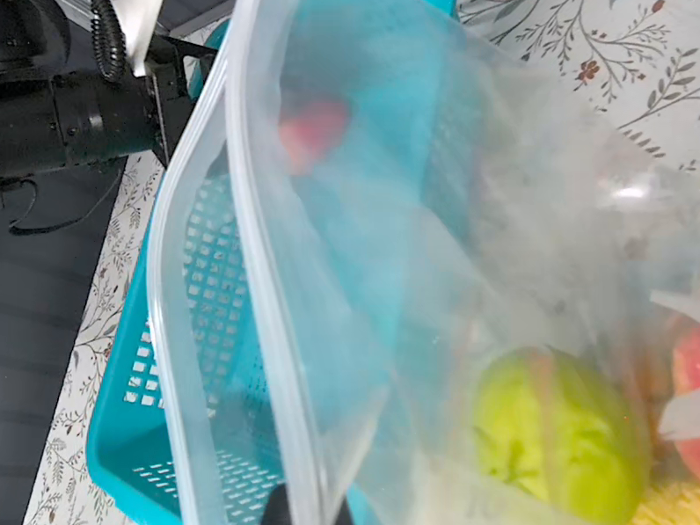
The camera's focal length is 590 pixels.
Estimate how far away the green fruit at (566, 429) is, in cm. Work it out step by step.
Actual size ≈ 5.3 cm
Edge pixels: (535, 497), (593, 372)
Apparent size = √((593 − 535)² + (497 − 372)²) = 138 px
Distance = focal length × actual size ÷ apparent size = 590 × 5.3 ÷ 138 = 22.7 cm
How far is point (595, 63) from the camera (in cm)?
37.3
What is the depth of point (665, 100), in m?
0.335
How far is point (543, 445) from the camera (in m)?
0.223
